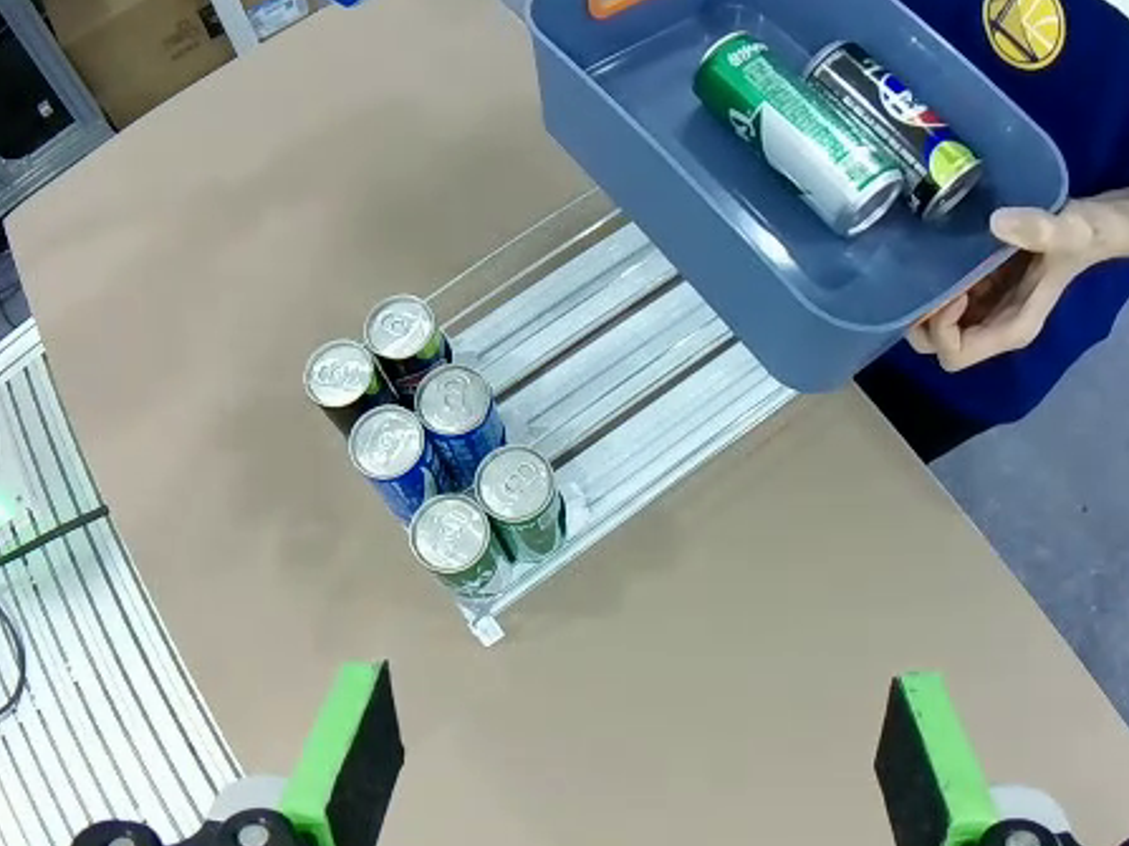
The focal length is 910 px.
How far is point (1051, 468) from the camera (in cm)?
168.3
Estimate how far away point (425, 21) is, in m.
0.900
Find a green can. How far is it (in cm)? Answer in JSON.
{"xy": [516, 488], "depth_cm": 57.8}
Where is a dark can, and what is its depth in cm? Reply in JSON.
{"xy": [455, 402], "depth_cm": 59.7}
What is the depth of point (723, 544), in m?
0.708
